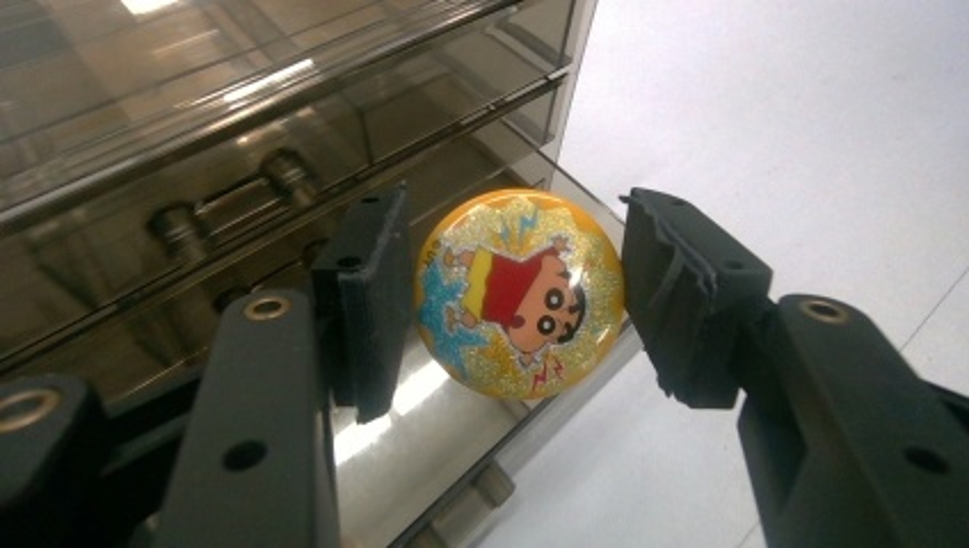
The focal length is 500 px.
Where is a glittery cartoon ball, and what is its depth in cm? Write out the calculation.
Location: (519, 295)
Opposite edges: (519, 190), (519, 398)
Span in pixels = 398 - 190 = 208 px
Actual span: about 4.4 cm
Distance from the camera = focal length * actual span / span in pixels = 500 * 4.4 / 208 = 10.6 cm
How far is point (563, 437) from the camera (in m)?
0.17
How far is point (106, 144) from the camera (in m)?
0.09
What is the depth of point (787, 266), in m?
0.21
